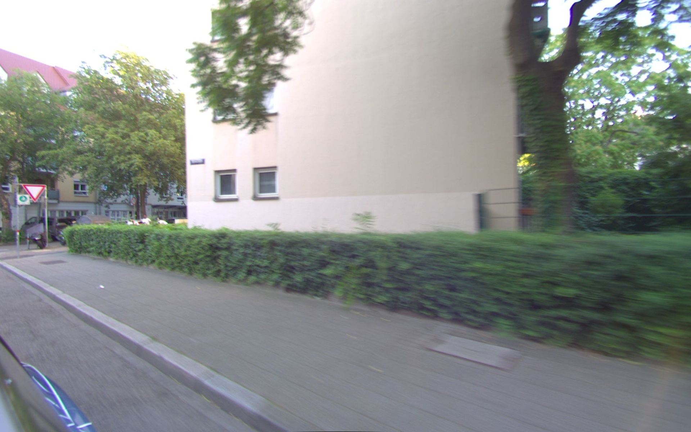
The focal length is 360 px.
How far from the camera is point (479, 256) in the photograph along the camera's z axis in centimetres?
413

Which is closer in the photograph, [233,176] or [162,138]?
[233,176]

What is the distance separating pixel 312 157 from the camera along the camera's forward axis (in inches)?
456

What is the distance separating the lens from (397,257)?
4.90 metres

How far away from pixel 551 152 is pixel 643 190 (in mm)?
12966

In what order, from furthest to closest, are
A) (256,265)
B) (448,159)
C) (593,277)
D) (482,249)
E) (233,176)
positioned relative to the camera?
(233,176), (448,159), (256,265), (482,249), (593,277)

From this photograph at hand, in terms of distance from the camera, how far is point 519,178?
9.68 meters

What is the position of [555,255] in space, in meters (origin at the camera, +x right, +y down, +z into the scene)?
(2.29, 0.42, 3.81)

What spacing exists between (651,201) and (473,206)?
10.8 m

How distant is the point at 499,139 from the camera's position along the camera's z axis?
9.81 meters

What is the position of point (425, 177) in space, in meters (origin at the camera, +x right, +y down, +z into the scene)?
(2.49, -1.05, 10.43)

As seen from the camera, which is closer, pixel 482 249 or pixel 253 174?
pixel 482 249

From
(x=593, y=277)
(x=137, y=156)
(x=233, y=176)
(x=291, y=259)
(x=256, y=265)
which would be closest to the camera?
(x=593, y=277)

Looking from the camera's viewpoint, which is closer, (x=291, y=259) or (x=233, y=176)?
(x=291, y=259)

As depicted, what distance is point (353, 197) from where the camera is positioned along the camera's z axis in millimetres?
11119

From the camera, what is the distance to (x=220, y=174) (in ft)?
42.3

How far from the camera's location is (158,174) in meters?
25.2

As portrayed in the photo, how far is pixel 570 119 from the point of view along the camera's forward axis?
5.97 metres

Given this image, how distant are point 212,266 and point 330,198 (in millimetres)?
4376

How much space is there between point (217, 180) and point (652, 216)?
60.3ft

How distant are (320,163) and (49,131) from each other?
2535cm

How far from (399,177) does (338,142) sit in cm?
220

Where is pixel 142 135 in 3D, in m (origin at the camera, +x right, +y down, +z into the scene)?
(-12.94, -5.08, 23.53)
